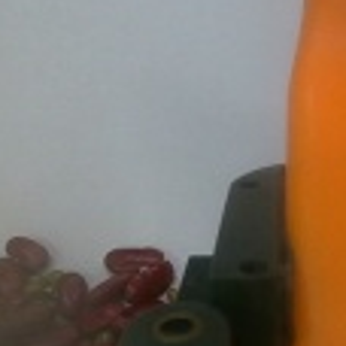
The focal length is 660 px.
Operator: How far away from the viewer does the beans located at 44,320 sit?
[A] 18.6 cm
[B] 3.4 cm
[C] 6.0 cm
[D] 10.6 cm
Robot: A
Operator: Please report the distance between the lens and point 16,16.
[A] 13.5 cm
[B] 28.5 cm
Robot: B
Operator: Estimate how far from the lens point 71,22 is.
[A] 14.9 cm
[B] 50.2 cm
[C] 27.3 cm
Robot: C
Operator: i need the depth for point 56,80
[A] 85.6 cm
[B] 25.3 cm
[C] 38.0 cm
[D] 57.0 cm
Robot: B
Operator: From where the camera is, is point 56,226 the more distant one compared to point 201,16?
[A] Yes
[B] No
Robot: B
Operator: How far away from the viewer does point 123,214 sit?
[A] 12.5 cm
[B] 20.5 cm
Robot: B
